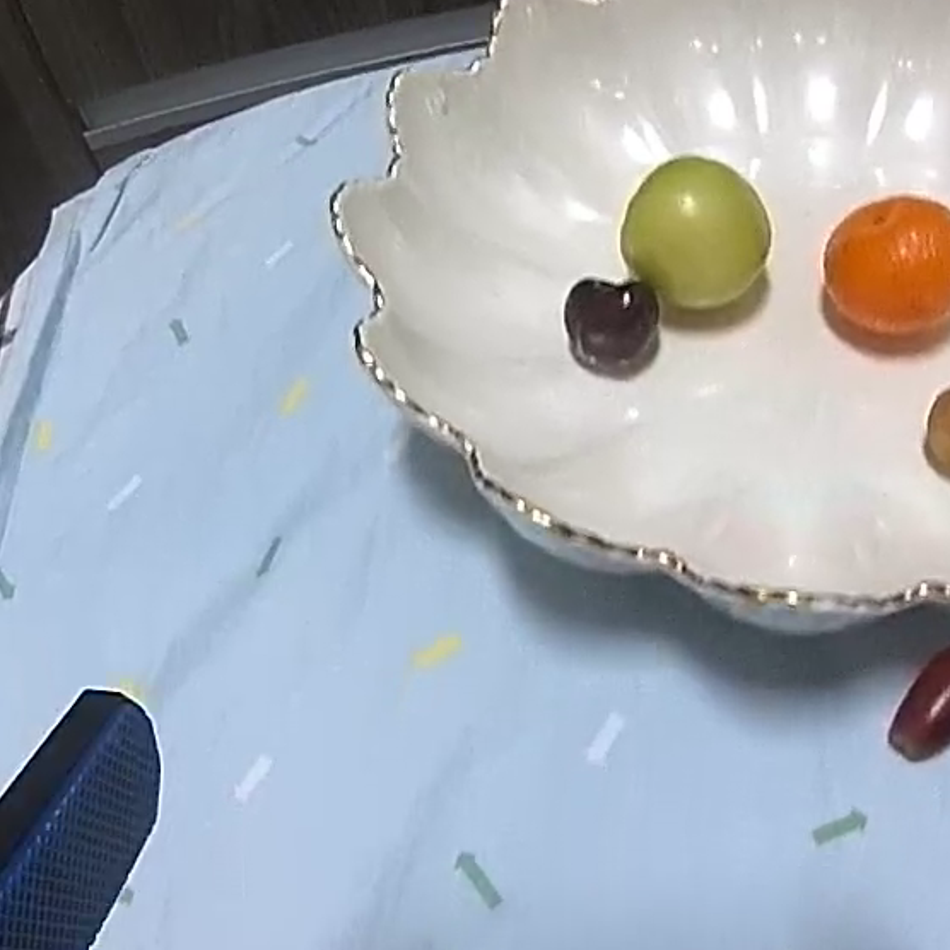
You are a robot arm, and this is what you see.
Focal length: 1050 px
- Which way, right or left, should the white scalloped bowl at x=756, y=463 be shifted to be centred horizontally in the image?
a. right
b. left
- b. left
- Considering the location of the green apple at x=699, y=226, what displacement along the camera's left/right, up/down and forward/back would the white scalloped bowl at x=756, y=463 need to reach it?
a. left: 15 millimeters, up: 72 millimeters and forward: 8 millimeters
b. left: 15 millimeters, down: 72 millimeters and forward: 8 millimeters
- a. left: 15 millimeters, up: 72 millimeters and forward: 8 millimeters
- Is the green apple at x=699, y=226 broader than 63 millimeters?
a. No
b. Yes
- a. No
